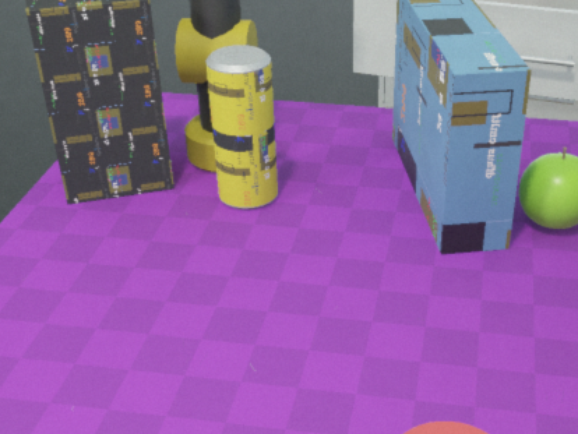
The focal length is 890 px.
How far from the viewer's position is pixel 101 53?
2.460ft

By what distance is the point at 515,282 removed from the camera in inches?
26.98

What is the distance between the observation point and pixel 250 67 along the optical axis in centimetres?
72.5

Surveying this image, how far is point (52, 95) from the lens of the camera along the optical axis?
2.485 feet

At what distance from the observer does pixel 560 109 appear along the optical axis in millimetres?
1796

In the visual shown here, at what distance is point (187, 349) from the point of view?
0.632m

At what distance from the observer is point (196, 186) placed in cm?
83.3

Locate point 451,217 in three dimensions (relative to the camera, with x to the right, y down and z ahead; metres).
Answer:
(0.130, 0.000, 0.703)

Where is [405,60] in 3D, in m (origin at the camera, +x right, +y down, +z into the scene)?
(0.106, -0.141, 0.807)

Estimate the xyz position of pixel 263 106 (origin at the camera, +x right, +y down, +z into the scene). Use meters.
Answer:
(-0.021, -0.091, 0.746)

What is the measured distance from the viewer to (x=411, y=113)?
80.0 centimetres

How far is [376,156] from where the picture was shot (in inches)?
34.29
